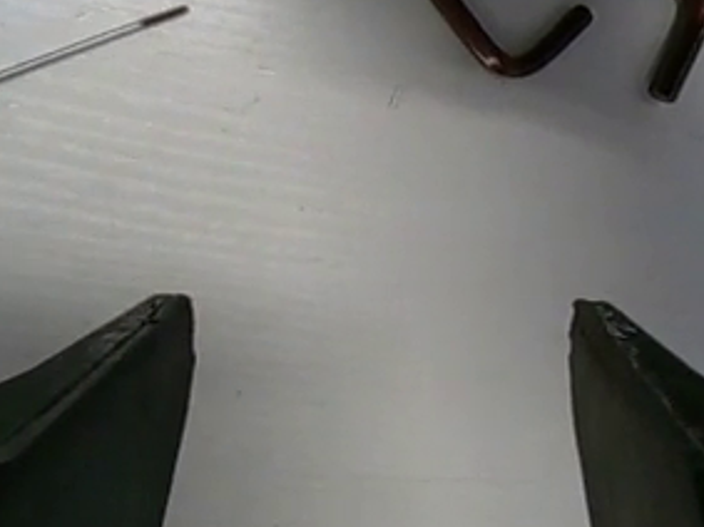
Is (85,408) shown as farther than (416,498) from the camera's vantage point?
No

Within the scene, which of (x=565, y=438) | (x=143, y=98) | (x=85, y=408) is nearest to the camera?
(x=85, y=408)

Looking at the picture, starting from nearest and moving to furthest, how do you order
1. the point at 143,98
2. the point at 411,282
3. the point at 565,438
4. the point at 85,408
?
the point at 85,408
the point at 143,98
the point at 411,282
the point at 565,438

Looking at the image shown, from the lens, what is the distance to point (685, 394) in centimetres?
10.1

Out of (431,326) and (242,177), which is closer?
(242,177)

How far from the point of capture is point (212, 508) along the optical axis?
0.27 m

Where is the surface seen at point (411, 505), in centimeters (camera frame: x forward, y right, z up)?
(29.4, 1.8, -7.2)

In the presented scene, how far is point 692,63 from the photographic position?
0.938 feet

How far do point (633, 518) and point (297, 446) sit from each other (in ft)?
0.59

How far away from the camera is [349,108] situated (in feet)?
0.85

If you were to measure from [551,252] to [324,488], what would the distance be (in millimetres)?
95

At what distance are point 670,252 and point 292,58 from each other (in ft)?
0.45

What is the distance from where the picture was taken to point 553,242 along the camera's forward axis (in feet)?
0.95

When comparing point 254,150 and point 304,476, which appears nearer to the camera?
point 254,150

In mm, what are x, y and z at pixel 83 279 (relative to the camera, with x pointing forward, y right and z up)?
(248, -66, -4)

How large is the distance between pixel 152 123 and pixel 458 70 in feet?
0.28

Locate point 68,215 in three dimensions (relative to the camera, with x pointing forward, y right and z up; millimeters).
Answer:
(243, -69, 12)

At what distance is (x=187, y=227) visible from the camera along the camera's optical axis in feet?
0.83

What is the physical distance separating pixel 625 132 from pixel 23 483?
236 millimetres

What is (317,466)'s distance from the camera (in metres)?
0.28

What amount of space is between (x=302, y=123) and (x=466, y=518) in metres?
0.13

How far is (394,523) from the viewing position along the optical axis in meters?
0.29

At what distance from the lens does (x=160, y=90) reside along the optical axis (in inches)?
9.56
